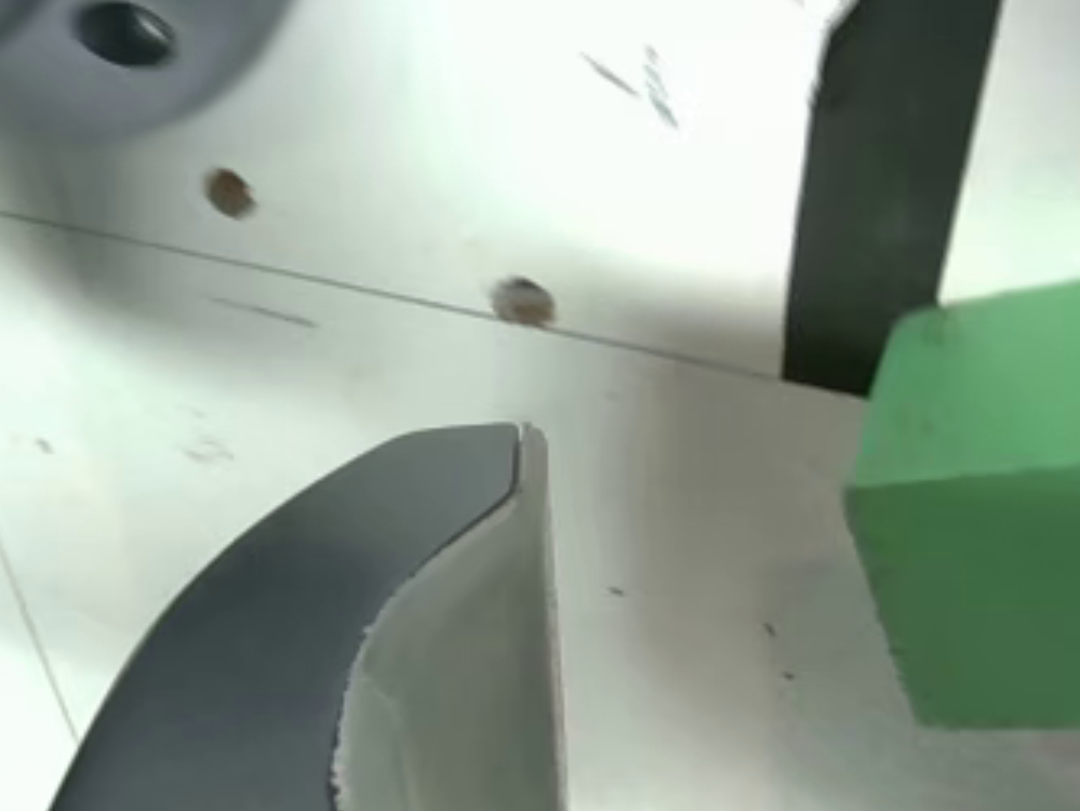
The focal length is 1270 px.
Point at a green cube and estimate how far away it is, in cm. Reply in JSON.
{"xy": [1052, 478], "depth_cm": 13.3}
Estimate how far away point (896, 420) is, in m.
0.151
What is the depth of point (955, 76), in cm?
14.9
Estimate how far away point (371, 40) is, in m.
0.174
